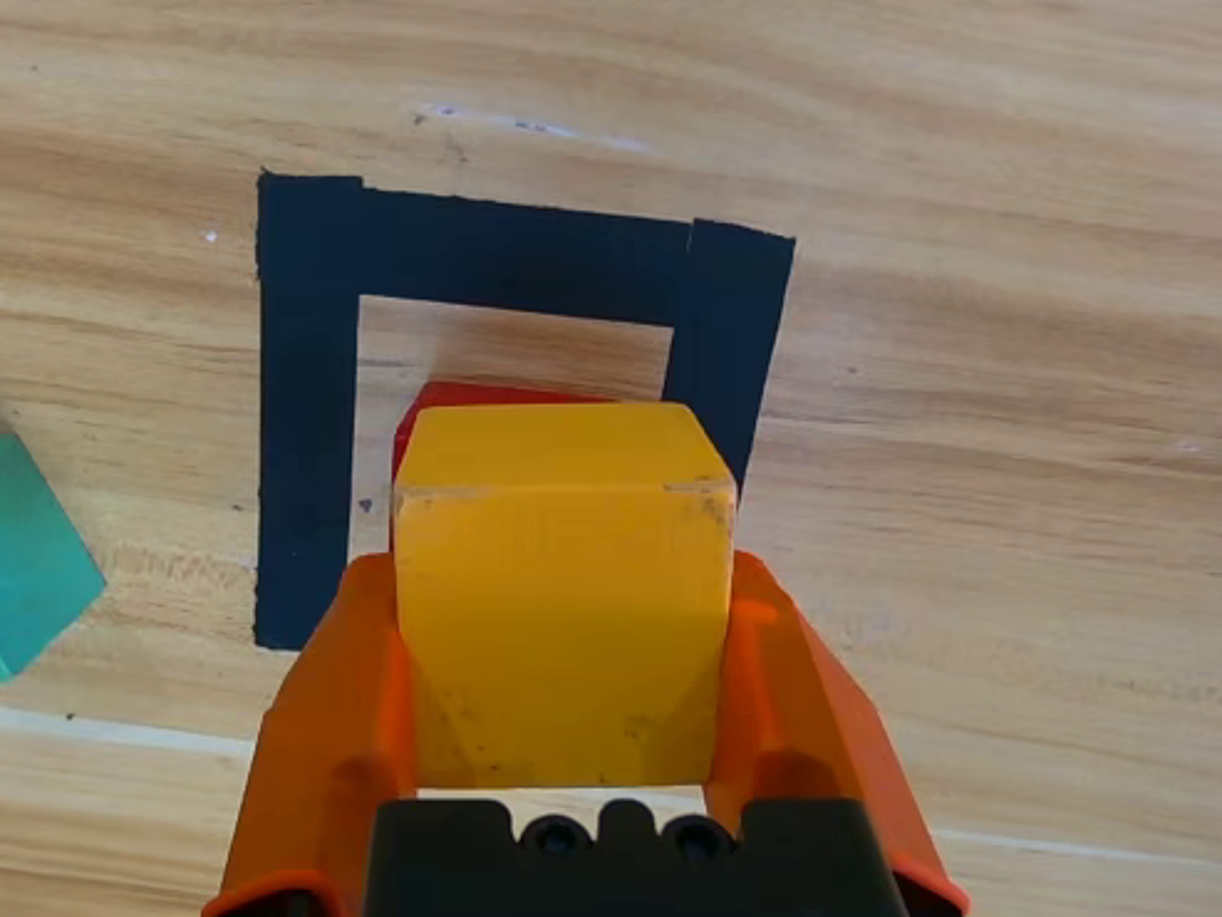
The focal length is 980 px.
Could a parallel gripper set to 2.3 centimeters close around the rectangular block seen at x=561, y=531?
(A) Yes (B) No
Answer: (B)
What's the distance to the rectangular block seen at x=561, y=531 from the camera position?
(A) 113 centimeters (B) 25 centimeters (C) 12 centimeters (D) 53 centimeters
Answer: (C)
